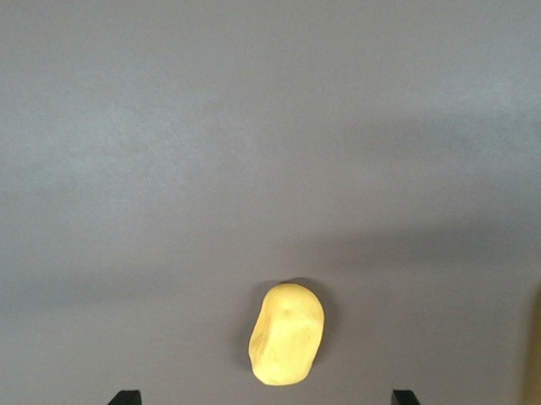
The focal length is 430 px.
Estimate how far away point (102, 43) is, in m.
0.336
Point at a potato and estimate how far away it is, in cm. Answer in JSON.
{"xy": [286, 333], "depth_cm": 35.2}
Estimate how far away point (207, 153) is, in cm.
35.7
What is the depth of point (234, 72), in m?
0.340
